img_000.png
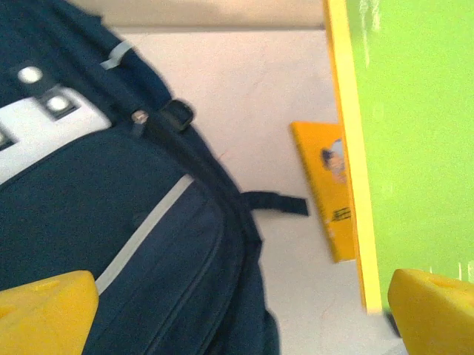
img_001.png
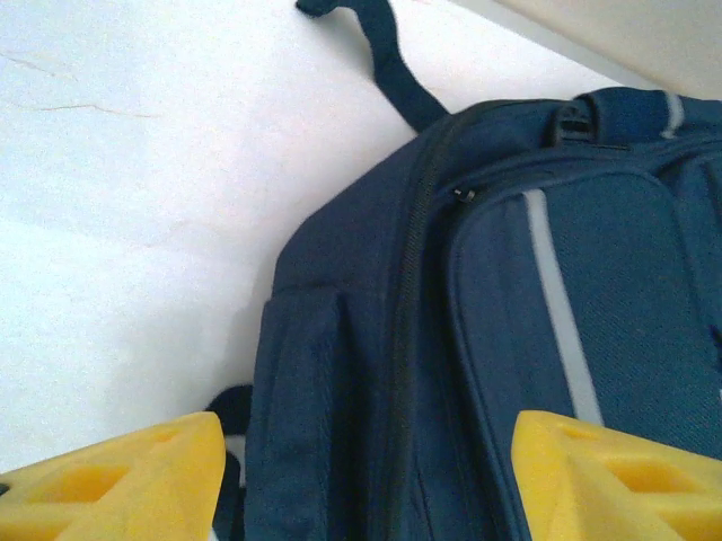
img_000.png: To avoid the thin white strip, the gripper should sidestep right.
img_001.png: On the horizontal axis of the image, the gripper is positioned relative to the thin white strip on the left.
